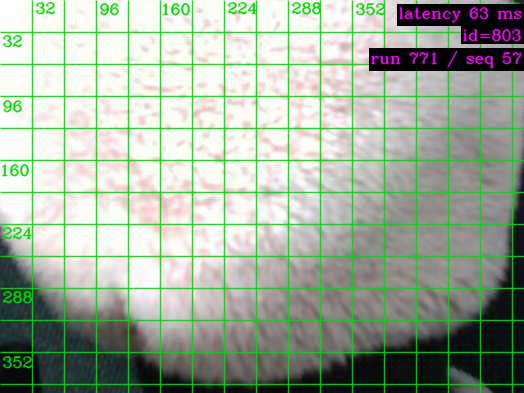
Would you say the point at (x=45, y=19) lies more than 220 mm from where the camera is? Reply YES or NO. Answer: NO.
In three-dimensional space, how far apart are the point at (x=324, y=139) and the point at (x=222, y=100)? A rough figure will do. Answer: Looks like 14 mm.
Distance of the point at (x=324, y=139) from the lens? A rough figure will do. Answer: Estimated at 84 mm.
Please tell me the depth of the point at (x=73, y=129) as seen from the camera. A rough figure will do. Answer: Roughly 87 mm from the viewpoint.
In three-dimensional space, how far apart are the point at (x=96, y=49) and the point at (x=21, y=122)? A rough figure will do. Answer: Roughly 14 mm in a straight line.
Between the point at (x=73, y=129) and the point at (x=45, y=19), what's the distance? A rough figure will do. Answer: It's about 15 mm.
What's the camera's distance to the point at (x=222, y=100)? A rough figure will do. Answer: 84 mm.
